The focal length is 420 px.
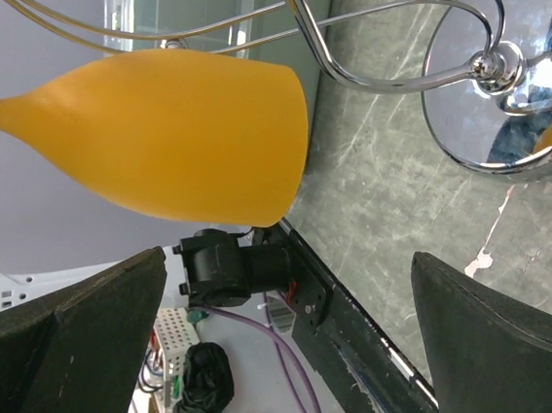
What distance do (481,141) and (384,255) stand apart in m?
0.161

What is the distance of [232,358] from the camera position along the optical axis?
776 millimetres

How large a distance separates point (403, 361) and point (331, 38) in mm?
351

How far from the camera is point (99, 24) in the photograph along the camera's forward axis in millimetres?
598

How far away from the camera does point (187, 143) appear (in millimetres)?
166

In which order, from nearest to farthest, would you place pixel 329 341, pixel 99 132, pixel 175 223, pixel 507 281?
pixel 99 132 < pixel 507 281 < pixel 329 341 < pixel 175 223

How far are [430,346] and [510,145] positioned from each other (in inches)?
7.76

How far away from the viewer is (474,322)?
3.54 inches

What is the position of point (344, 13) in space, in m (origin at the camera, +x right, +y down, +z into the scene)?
(0.074, -0.209, 0.450)

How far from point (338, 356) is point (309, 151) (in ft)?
0.804

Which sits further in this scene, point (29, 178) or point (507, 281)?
point (29, 178)

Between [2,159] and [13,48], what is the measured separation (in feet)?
0.528

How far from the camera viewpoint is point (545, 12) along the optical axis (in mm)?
241

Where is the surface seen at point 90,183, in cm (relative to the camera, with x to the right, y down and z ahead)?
(-7.4, -0.9, 17.3)

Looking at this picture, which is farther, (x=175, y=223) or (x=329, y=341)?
(x=175, y=223)

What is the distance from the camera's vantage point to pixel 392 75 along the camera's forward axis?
390 millimetres

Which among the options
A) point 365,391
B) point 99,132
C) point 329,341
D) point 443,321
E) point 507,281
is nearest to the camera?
point 443,321

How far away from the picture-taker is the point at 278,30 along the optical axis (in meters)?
0.432

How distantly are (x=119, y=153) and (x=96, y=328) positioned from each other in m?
0.081

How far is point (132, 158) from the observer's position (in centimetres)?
16.5

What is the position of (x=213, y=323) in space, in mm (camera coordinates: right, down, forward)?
(-124, 235, 858)

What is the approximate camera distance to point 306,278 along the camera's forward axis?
52.4 cm

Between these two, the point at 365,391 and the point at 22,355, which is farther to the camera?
the point at 365,391
